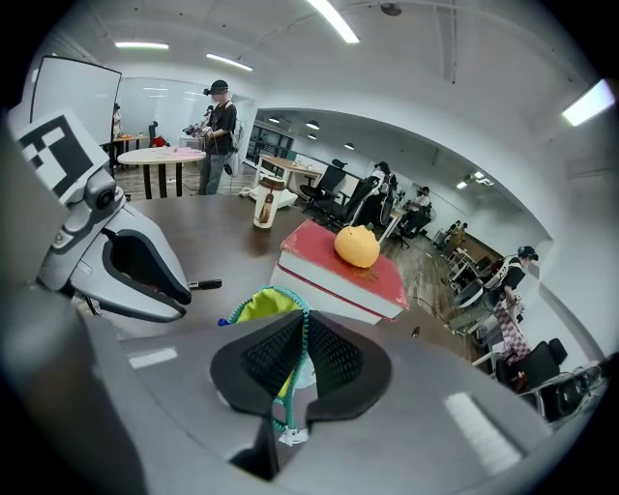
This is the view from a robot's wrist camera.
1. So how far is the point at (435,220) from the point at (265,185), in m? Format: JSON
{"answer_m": 6.412}
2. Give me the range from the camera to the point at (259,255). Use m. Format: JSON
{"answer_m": 0.410}
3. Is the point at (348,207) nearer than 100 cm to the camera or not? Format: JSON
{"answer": false}
